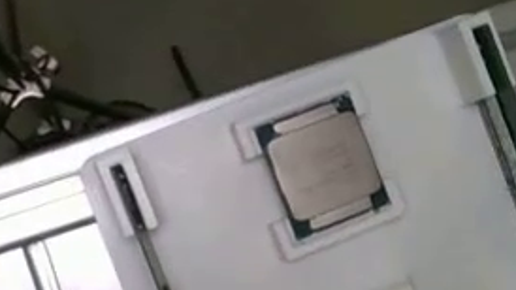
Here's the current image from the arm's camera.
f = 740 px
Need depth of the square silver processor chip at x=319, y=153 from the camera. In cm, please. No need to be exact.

32 centimetres

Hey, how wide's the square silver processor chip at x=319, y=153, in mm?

44 millimetres

